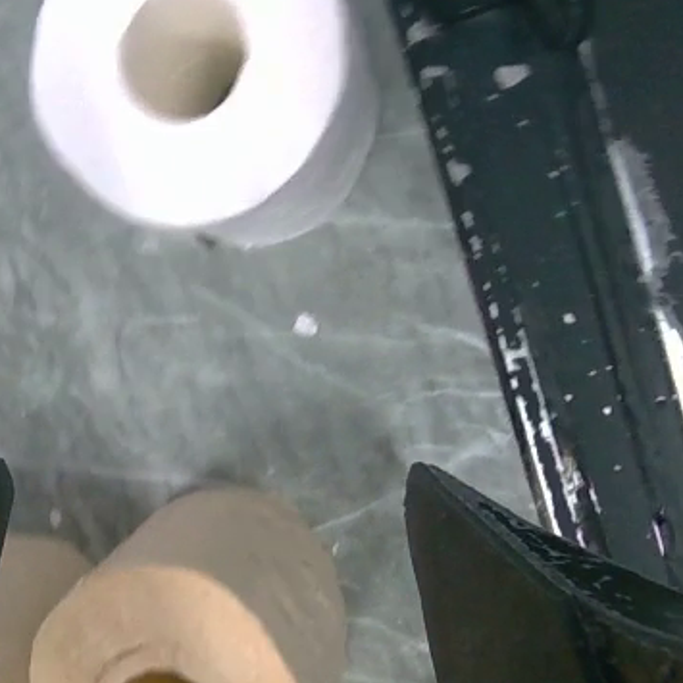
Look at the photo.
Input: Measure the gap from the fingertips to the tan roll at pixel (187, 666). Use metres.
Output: 0.129 meters
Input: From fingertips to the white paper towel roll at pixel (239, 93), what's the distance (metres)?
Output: 0.137 meters
